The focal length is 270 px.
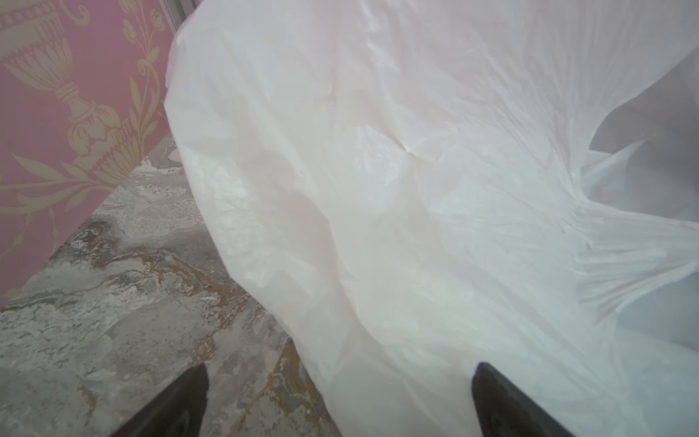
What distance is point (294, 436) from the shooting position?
0.116 metres

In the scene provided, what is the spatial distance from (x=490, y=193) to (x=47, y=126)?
38.1 centimetres

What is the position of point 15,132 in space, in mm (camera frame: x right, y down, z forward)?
(-277, -66, 216)

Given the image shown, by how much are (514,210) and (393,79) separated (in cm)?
12.0

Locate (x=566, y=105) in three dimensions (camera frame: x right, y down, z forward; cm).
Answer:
(14.1, -6.9, 18.5)

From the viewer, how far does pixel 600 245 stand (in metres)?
0.173

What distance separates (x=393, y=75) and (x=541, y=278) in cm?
15.4

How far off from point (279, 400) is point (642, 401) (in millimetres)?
160

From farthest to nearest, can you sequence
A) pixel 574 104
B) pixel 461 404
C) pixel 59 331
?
1. pixel 574 104
2. pixel 59 331
3. pixel 461 404

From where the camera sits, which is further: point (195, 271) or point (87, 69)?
point (87, 69)

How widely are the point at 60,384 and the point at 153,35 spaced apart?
38.4 centimetres

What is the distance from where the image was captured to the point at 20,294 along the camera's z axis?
0.165m

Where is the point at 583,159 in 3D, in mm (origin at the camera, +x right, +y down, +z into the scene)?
(166, -39, 201)

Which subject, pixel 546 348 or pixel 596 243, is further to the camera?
pixel 596 243

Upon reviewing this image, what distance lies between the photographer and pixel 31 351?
142mm

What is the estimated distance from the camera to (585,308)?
0.488ft

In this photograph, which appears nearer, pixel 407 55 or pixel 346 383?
pixel 346 383

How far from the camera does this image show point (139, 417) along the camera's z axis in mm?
67

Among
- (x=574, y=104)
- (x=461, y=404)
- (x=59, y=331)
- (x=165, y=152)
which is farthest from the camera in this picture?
(x=165, y=152)

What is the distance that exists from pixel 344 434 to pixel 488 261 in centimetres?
11.8

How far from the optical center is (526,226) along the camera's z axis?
7.24 inches

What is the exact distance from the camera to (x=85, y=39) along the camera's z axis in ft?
0.871

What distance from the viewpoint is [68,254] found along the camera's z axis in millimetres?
185
